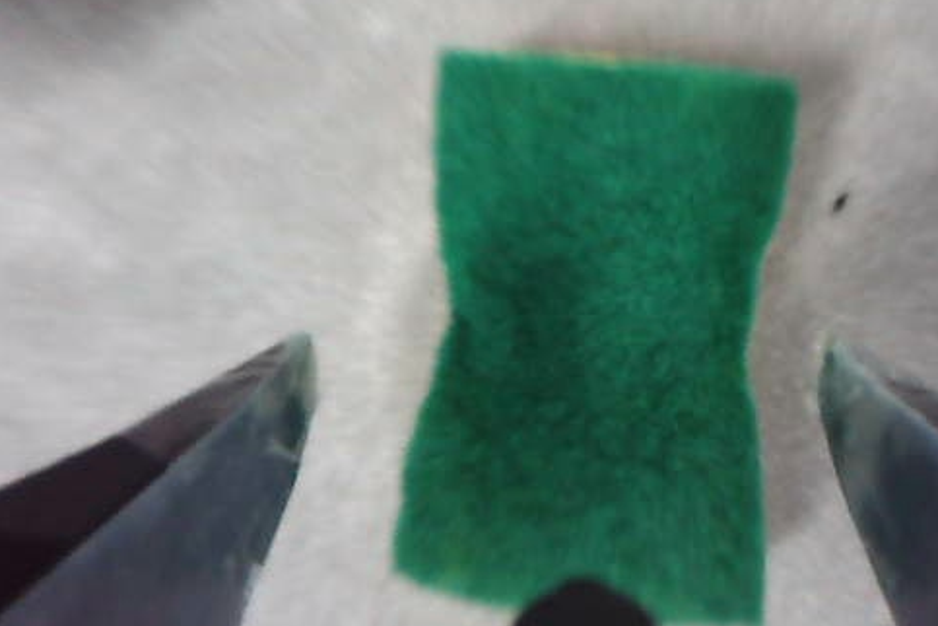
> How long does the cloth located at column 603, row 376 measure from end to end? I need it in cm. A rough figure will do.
9
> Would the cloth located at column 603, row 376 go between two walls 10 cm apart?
yes
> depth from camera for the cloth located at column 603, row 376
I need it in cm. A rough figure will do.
16
